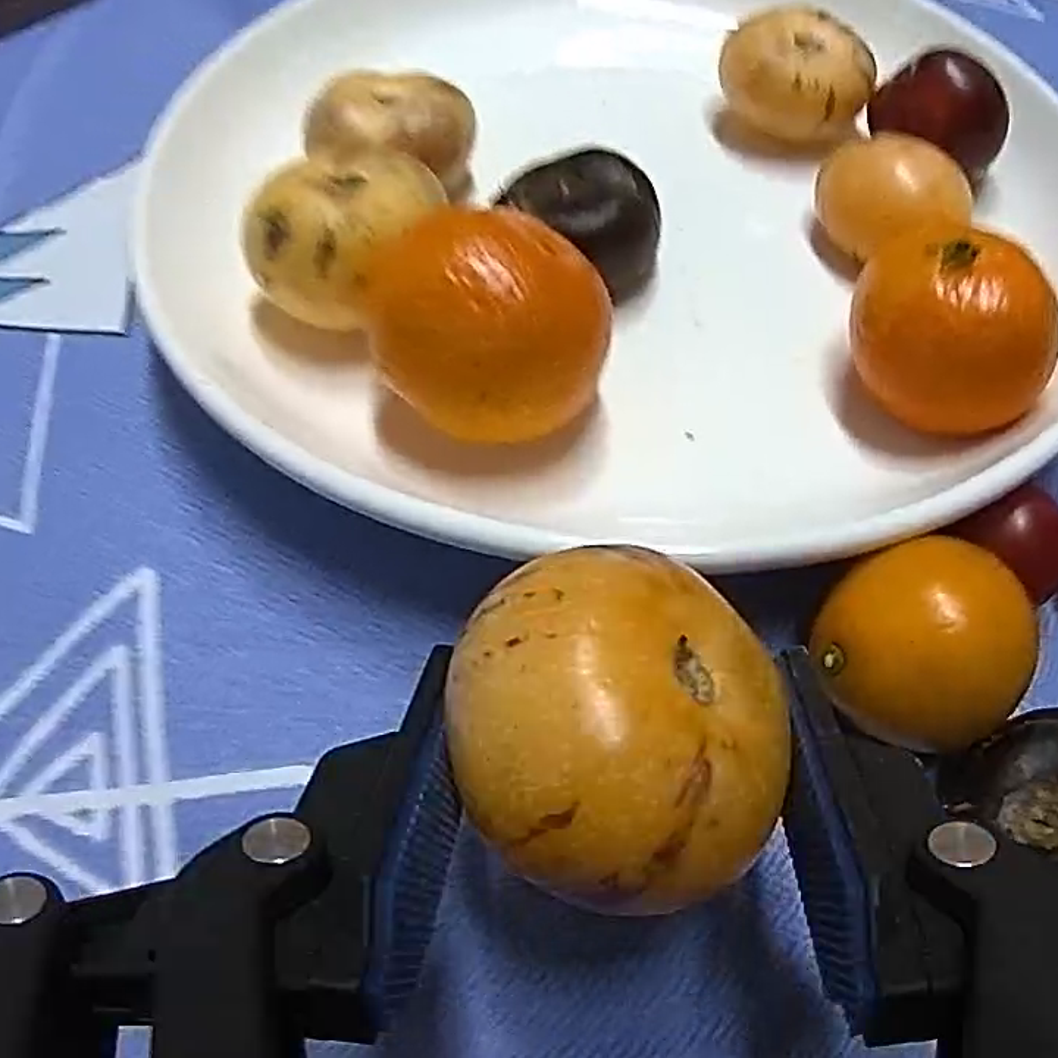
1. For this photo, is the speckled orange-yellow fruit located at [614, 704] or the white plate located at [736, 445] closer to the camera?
speckled orange-yellow fruit
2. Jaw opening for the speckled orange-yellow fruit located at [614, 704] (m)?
0.038
